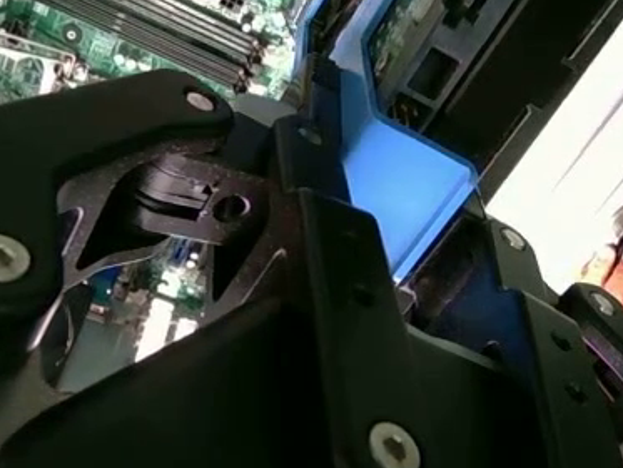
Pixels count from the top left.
distance from camera to point (x=301, y=269)? Tell me briefly.
=> 0.087m or so.
Does point (x=154, y=214) fall at a range of less than 0.04m from the camera? (Y/N)
=> N
How far is it from point (x=366, y=181) over to point (x=258, y=32)? Tell me briefly.
=> Roughly 0.280m in a straight line.
Say the depth of point (x=461, y=226). Tell me briefly.
=> About 0.132m.
Is point (x=258, y=32) or point (x=366, y=181) the nearer one? Answer in a sentence.
=> That would be point (x=366, y=181).
How far away does point (x=124, y=206) sit from the point where this was shot? Answer in a sentence.
=> It's 0.103m away.
